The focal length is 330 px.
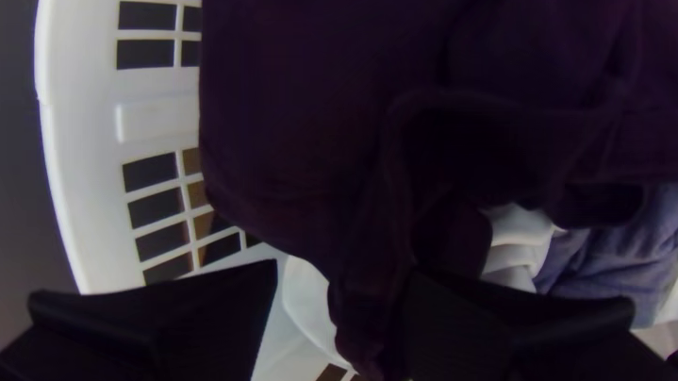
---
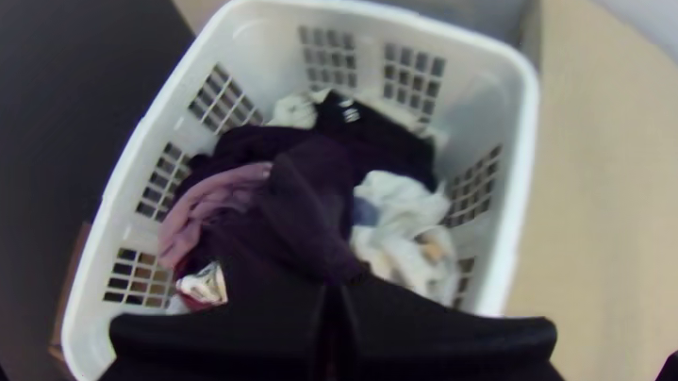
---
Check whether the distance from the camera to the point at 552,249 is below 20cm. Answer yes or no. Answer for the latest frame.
no
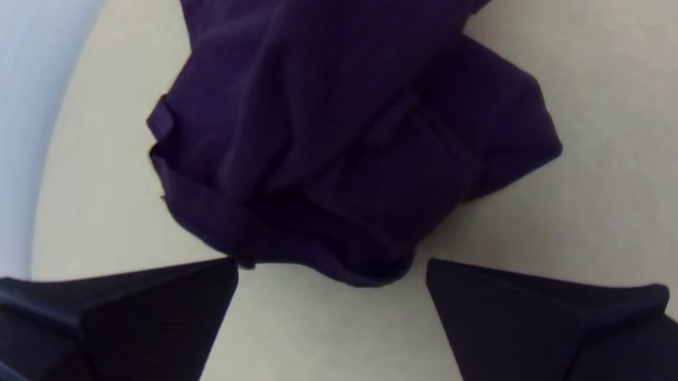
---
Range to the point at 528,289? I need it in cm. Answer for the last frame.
Its depth is about 5.9cm.
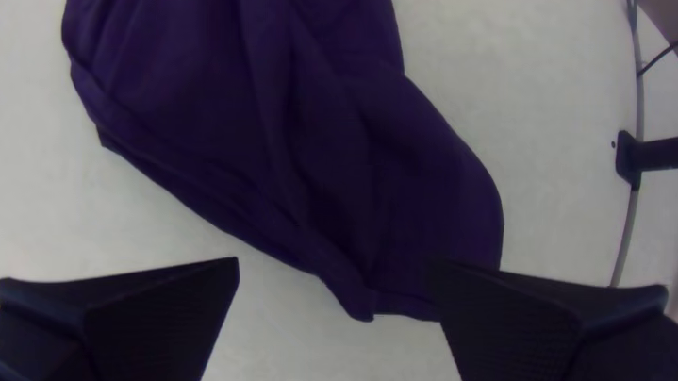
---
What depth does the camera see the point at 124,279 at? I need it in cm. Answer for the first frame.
Estimated at 14.9cm.
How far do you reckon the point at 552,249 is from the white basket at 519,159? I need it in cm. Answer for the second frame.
I'd say 8.8cm.
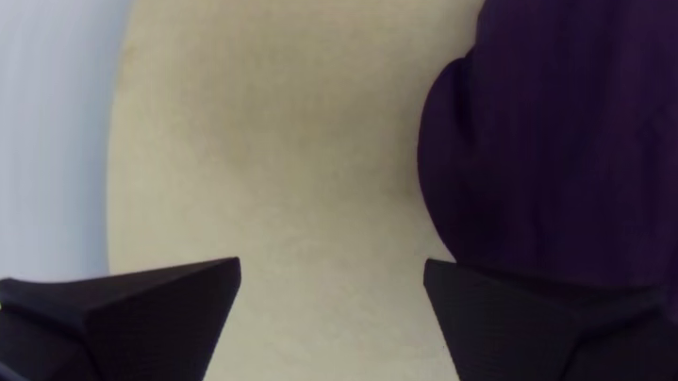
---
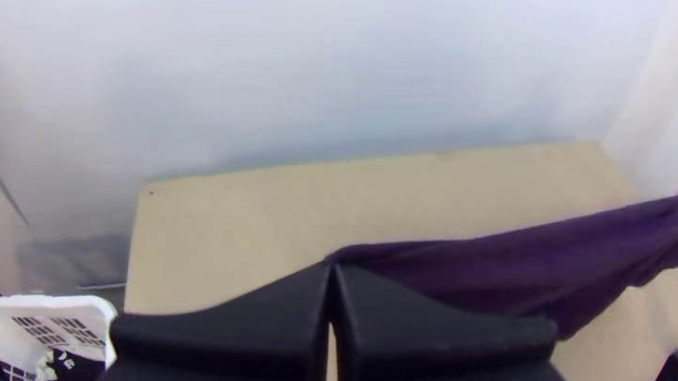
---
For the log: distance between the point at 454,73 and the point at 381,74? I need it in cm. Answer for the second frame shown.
Approximately 10.5cm.
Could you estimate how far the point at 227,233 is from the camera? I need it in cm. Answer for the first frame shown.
I'd estimate 20.5cm.
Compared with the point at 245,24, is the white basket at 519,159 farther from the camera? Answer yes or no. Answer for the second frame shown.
no
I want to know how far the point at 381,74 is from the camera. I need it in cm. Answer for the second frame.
Roughly 42.4cm.
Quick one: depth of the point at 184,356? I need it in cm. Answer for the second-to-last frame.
The point at 184,356 sits about 6.9cm away.
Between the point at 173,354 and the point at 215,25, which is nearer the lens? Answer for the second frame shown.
Pretty sure it's the point at 173,354.
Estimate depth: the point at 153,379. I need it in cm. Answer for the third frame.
Close to 5.6cm.
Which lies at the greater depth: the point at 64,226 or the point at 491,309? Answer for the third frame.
It would be the point at 64,226.
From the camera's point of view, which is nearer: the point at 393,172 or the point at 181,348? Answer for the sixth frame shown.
The point at 181,348 is the nearer one.
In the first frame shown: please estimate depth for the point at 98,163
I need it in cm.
Somewhere near 12.5cm.
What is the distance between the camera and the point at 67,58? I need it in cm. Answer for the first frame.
Around 9.6cm.
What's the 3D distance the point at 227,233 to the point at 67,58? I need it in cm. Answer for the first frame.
Approximately 14.6cm.
